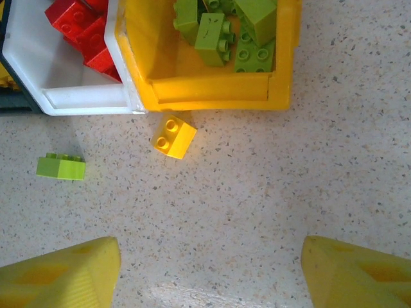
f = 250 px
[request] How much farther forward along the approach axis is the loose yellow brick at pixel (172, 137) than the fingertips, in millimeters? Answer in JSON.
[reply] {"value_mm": 124}
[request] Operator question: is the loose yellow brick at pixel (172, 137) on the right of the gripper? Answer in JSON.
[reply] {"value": false}
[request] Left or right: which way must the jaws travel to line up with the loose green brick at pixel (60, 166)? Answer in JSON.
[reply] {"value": "left"}
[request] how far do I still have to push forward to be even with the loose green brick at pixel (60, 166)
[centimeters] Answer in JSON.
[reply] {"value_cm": 14.4}
